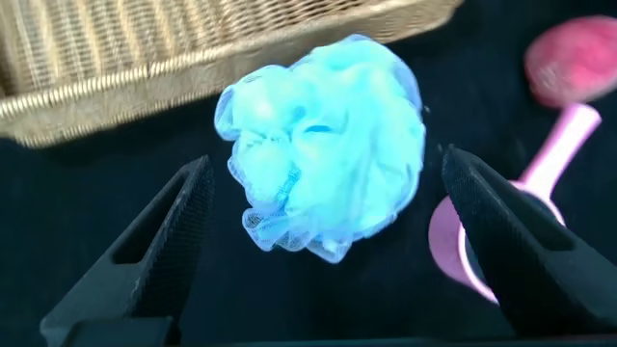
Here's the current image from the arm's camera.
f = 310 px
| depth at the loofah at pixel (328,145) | 17 centimetres |
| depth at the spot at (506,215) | 9 centimetres |
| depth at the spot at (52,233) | 24 centimetres |
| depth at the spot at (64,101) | 19 centimetres |
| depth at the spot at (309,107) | 17 centimetres |
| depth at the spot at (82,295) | 7 centimetres |
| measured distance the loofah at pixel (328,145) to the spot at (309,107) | 2 centimetres |
